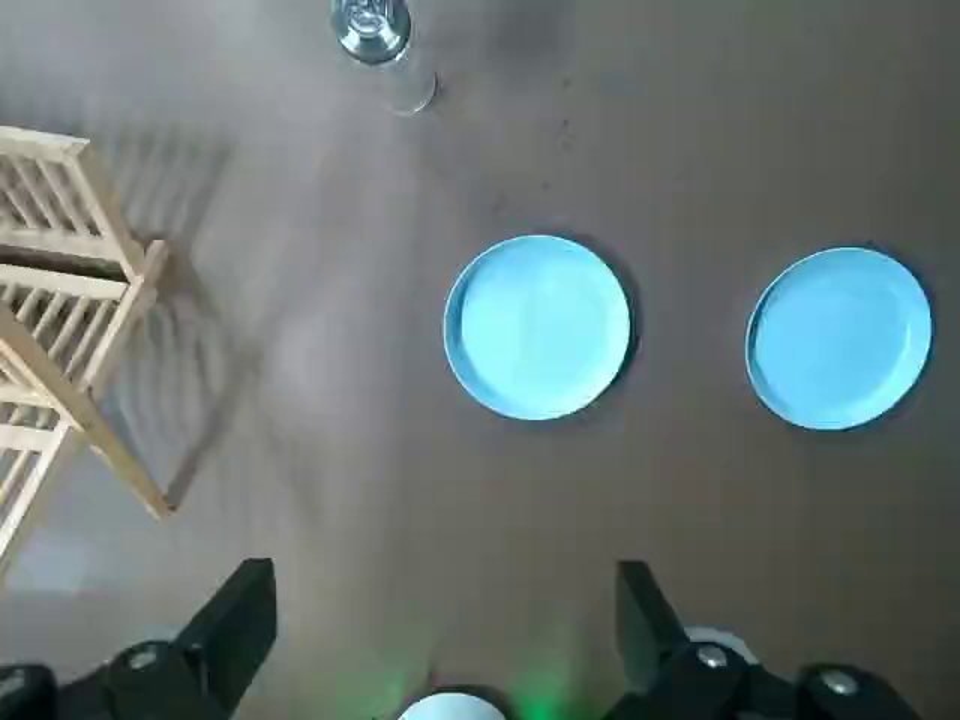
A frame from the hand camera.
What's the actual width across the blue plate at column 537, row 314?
about 18.5 centimeters
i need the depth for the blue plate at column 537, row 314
about 59.1 centimeters
